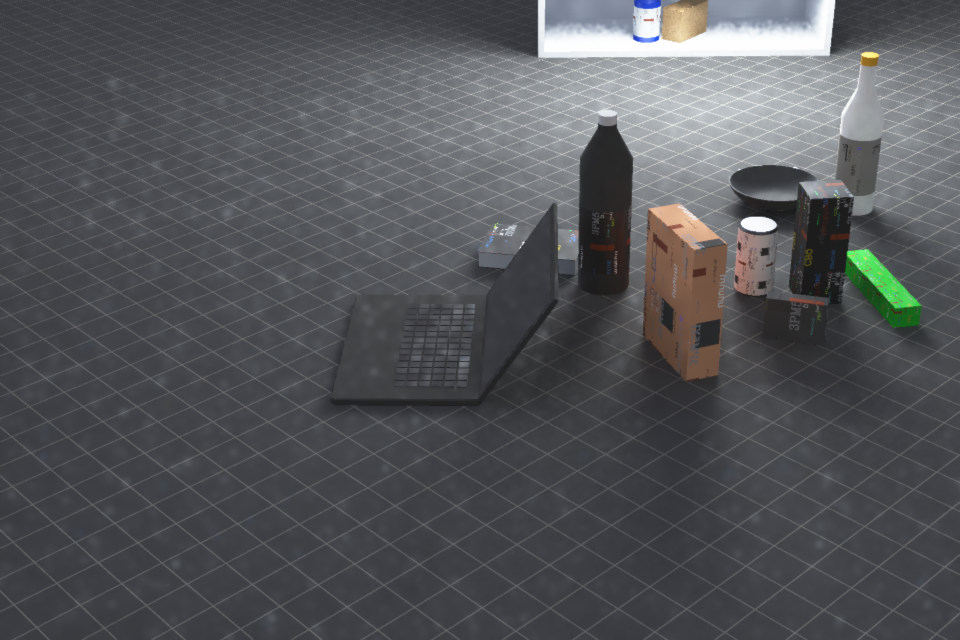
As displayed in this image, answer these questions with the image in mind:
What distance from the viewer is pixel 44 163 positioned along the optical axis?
9.725ft

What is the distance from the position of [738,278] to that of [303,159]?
1024 millimetres

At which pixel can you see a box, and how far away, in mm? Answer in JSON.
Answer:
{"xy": [882, 289], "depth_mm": 2321}

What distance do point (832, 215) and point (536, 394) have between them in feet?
1.900

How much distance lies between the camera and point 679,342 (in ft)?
7.045

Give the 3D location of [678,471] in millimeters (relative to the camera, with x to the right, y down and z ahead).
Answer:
(274, 209, 1945)

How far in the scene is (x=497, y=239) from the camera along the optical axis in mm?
2529

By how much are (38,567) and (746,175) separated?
5.165 ft

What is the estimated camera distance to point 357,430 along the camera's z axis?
205.1 centimetres

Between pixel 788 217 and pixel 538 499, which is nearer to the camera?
pixel 538 499

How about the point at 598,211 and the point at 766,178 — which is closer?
the point at 598,211

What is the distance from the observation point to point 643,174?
285.2cm

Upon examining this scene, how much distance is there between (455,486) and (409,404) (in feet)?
0.714

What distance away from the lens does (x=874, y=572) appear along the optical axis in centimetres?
174.9

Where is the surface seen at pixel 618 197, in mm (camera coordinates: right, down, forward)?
(227, -201, 2317)

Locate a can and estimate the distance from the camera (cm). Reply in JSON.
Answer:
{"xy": [756, 256], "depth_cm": 234.5}

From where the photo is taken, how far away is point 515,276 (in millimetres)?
2270

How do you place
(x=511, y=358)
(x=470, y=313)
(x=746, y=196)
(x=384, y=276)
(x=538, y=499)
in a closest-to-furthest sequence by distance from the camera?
1. (x=538, y=499)
2. (x=511, y=358)
3. (x=470, y=313)
4. (x=384, y=276)
5. (x=746, y=196)

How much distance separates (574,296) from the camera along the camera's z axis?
2399mm
